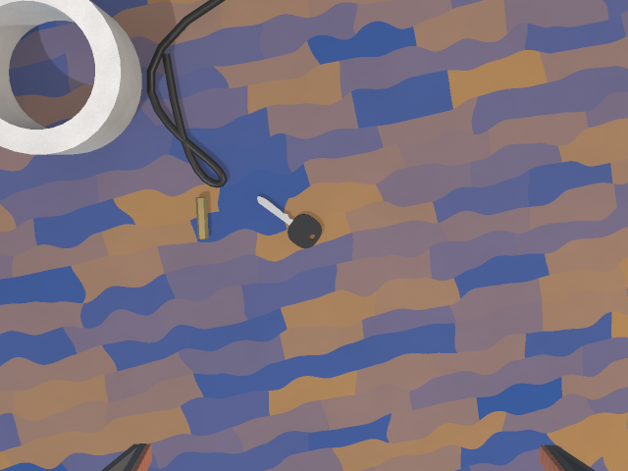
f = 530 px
What is the distance between the camera and the key at [296, 226]?
15.4in
distance camera point [299, 297]
15.9in
distance point [554, 278] and the key at [296, 226]
8.1in
What's the z-distance of point [554, 278] from the camera?
16.2in
What's the camera's distance to point [406, 228]?
15.7in
If I'm looking through this camera, how far away is point [495, 465]?
17.0in
Camera-to-point [203, 370] range?
16.1in
